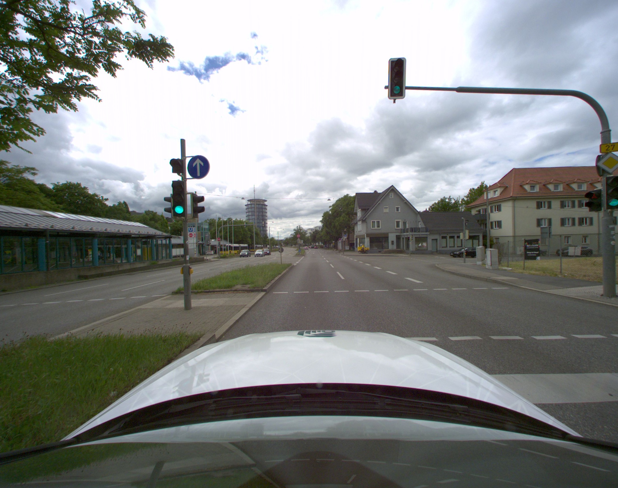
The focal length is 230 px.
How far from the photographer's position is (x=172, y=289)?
30.0 ft

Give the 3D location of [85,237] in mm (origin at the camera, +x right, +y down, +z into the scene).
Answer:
(-16165, -381, 16430)

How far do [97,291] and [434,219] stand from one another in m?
42.7

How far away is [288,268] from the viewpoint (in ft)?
48.0

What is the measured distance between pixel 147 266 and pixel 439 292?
907 inches

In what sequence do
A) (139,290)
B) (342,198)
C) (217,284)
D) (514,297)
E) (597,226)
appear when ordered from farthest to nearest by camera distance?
(342,198)
(597,226)
(139,290)
(217,284)
(514,297)

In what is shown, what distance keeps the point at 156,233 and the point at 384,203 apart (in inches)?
1367

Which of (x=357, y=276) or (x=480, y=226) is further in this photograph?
(x=480, y=226)

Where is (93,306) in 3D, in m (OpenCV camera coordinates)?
(-6.41, 1.85, 6.74)

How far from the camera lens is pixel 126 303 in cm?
688

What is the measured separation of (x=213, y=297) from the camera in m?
7.14

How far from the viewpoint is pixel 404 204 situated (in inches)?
1643

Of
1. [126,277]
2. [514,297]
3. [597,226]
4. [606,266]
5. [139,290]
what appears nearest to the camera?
[514,297]

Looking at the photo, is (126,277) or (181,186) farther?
(126,277)

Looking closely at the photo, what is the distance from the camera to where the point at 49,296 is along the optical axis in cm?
936

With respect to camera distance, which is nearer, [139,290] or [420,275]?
[139,290]

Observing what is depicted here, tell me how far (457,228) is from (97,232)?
44562mm

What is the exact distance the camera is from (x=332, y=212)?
59.1 metres

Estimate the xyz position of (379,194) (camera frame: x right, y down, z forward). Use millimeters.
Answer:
(13376, -9704, 46836)

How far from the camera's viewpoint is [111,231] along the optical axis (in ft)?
60.3

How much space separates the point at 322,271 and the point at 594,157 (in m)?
11.2

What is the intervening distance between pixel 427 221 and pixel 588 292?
34.7 metres

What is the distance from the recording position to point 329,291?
26.4 feet
